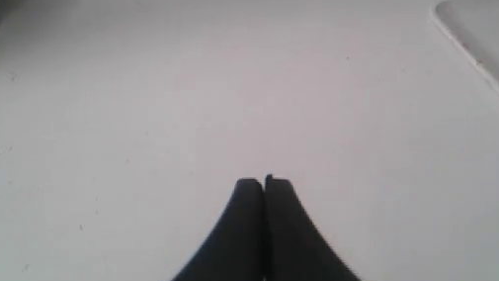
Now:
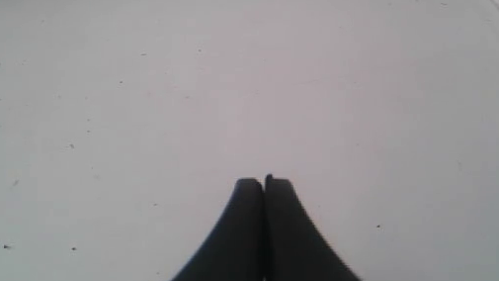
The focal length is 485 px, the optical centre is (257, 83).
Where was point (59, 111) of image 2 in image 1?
[68, 193]
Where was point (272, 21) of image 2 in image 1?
[269, 96]
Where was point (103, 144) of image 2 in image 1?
[110, 226]
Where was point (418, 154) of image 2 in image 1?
[415, 225]
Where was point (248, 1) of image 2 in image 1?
[246, 77]
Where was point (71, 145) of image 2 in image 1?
[80, 228]
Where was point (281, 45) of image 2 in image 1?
[279, 119]
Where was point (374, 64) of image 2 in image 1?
[369, 136]
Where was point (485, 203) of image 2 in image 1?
[483, 272]
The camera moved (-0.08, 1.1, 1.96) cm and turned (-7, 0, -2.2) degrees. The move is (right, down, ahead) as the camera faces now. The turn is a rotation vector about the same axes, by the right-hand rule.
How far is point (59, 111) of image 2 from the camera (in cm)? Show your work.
In image 1: (68, 193)
Lens distortion: small
Corrected for the turn = (68, 193) rotated by (7, 0, 2.2) degrees = (69, 125)
Parallax in y = 125 - 111 = 14 px
Pixels from centre = 125 - 83 = 42 px
Depth = (focal length · move down - pixels from centre · move ahead) / parallax = (485 · 1.1 - 42 · 1.96) / 14 = (533.5 - 82.32) / 14 = 451.18 / 14 = 32.2 cm
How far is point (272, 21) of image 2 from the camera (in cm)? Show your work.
In image 1: (269, 96)
Lens distortion: small
Corrected for the turn = (269, 96) rotated by (7, 0, 2.2) degrees = (270, 37)
Parallax in y = 37 - 21 = 16 px
Pixels from centre = 37 - 83 = -46 px
Depth = (focal length · move down - pixels from centre · move ahead) / parallax = (485 · 1.1 - (-46) · 1.96) / 16 = (533.5 - (-90.16)) / 16 = 623.66 / 16 = 39.0 cm
